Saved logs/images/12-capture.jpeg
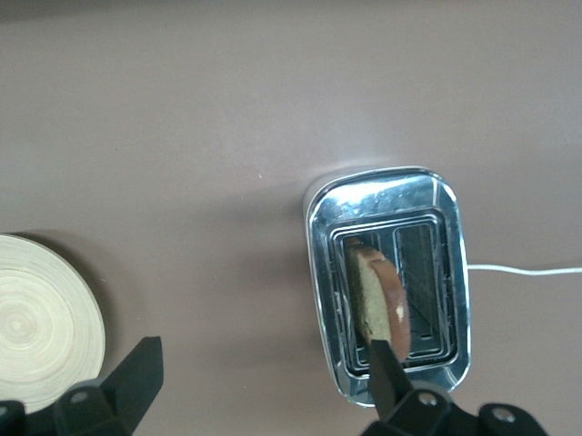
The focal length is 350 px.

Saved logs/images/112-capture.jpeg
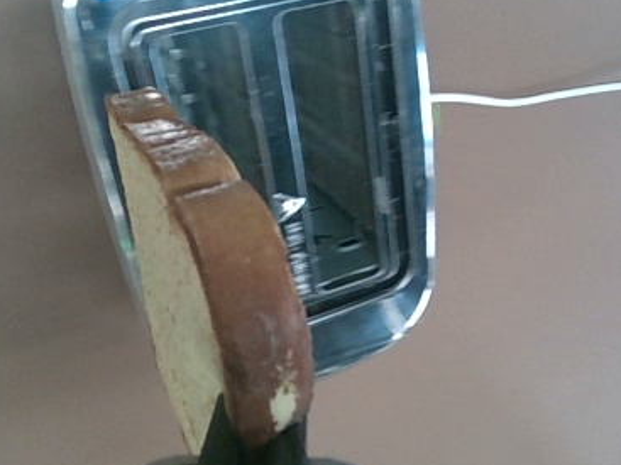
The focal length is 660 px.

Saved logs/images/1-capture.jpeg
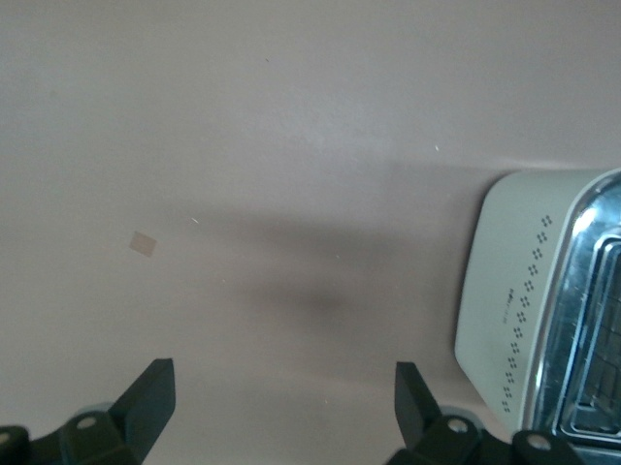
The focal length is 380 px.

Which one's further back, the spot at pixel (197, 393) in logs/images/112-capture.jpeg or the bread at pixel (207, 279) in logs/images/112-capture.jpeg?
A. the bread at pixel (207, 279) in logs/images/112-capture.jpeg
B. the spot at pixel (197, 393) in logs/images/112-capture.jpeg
B
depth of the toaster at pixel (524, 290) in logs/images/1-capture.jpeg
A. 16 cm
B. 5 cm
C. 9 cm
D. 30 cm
D
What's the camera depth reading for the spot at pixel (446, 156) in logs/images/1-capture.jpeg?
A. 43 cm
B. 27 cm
A
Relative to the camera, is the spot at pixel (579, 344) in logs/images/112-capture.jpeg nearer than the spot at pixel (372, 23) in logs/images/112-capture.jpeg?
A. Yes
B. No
B
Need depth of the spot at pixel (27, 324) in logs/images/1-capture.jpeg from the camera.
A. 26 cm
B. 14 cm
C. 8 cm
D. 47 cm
D
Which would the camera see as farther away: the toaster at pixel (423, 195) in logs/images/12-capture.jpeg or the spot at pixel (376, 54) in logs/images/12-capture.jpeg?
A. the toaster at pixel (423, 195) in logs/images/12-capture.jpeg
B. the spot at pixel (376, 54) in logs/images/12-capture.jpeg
B
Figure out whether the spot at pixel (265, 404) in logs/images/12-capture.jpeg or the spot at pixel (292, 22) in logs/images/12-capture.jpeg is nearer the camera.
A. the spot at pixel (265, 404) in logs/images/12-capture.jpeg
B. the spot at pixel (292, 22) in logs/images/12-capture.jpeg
B
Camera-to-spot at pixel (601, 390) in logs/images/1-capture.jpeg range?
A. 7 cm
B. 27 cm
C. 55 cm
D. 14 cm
B
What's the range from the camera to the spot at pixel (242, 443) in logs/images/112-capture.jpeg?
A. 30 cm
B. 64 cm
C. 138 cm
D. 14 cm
D
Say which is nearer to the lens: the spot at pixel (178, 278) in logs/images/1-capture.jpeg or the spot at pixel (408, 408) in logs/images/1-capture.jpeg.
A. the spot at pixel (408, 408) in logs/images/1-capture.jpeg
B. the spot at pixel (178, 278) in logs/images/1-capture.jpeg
A
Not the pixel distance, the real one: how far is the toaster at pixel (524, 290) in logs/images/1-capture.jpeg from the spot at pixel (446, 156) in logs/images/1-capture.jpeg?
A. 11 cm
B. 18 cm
B
